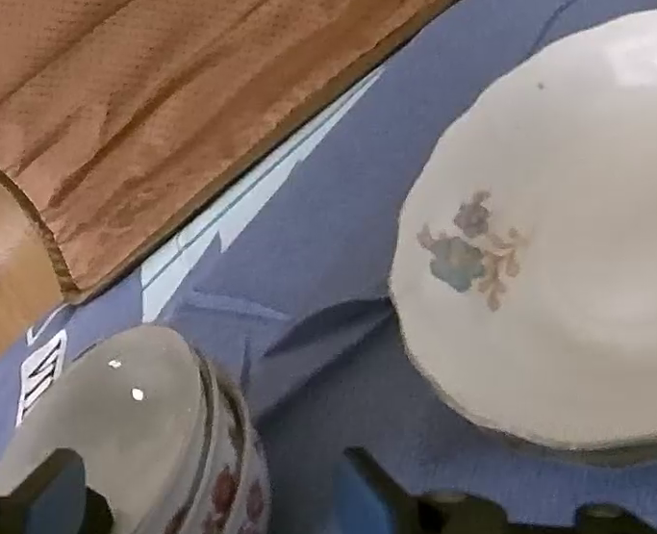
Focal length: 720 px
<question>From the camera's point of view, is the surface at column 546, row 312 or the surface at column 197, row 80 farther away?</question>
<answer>The surface at column 197, row 80</answer>
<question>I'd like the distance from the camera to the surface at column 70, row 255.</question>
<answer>423 millimetres</answer>
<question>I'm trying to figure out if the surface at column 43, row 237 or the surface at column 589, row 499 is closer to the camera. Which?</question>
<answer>The surface at column 589, row 499</answer>
